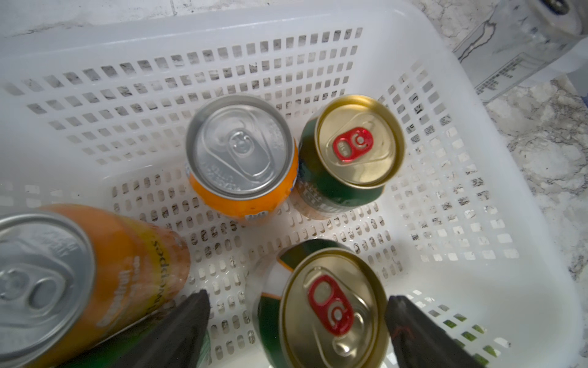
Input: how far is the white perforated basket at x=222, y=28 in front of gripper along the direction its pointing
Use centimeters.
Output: About 10.8cm
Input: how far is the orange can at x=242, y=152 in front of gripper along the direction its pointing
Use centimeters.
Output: About 3.6cm
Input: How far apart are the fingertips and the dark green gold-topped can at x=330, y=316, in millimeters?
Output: About 16mm
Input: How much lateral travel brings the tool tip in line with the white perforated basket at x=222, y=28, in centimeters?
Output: Left by 5.0cm
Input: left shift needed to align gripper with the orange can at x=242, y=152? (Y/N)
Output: Y
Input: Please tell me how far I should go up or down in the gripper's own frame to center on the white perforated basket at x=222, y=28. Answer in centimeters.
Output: Up by 11.5cm
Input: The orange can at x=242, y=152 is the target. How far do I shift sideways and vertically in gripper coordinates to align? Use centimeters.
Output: Left by 2.7cm, up by 5.6cm
